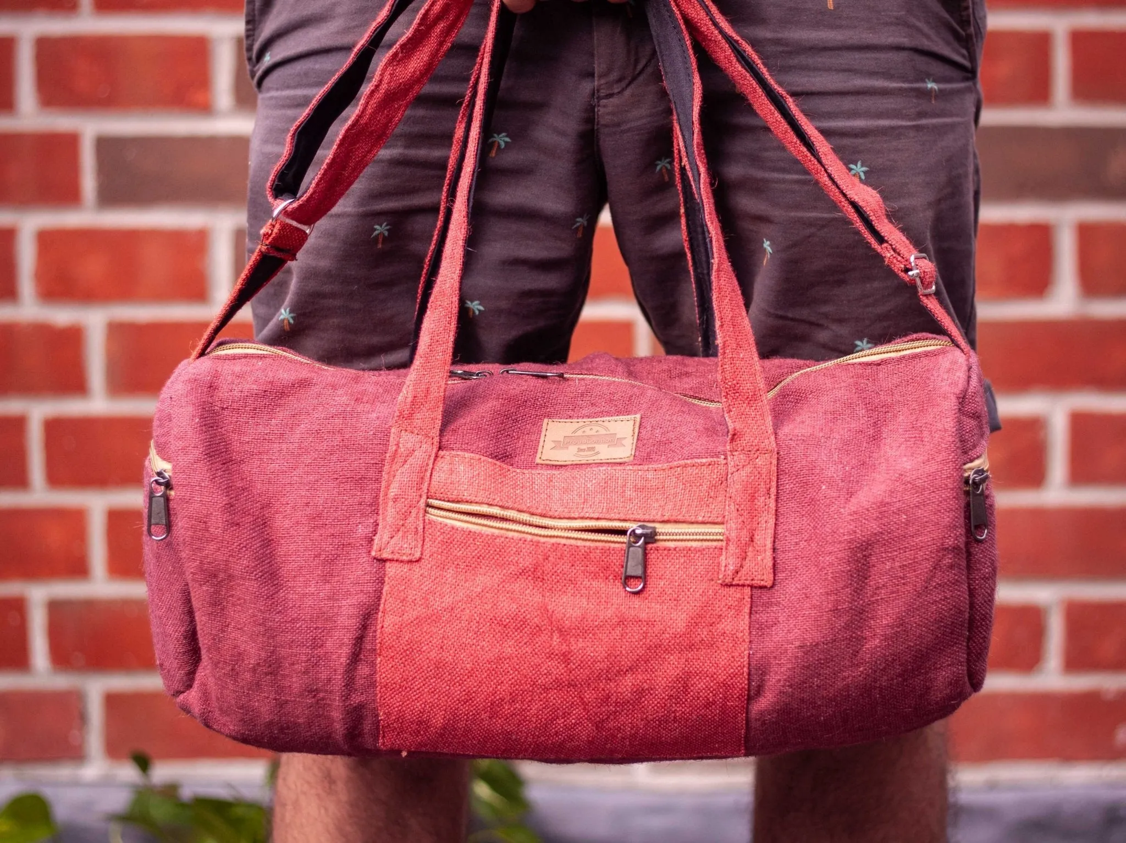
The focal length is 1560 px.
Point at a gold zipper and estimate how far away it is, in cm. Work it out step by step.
Pixel: (579, 374)
Endpoints: (213, 351), (945, 346)
Size in pixels = √((945 - 213)² + (351 - 346)²) = 732 px
Actual size ≈ 45.0 cm
Depth = focal length · actual size / size in pixels = 1560 · 45.0 / 732 = 95.9 cm
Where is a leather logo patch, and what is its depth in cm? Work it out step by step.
Pixel: (588, 440)
Endpoints: (540, 445), (636, 436)
Size in pixels = √((636 - 540)² + (445 - 436)²) = 96 px
Actual size ≈ 6.0 cm
Depth = focal length · actual size / size in pixels = 1560 · 6.0 / 96 = 97.5 cm
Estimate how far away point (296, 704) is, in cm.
92.8
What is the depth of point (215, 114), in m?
1.522
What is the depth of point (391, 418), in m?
0.951
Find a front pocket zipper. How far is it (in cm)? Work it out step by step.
Pixel: (579, 533)
Endpoints: (426, 510), (721, 541)
Size in pixels = √((721 - 426)² + (541 - 510)²) = 297 px
Actual size ≈ 17.5 cm
Depth = focal length · actual size / size in pixels = 1560 · 17.5 / 297 = 91.9 cm
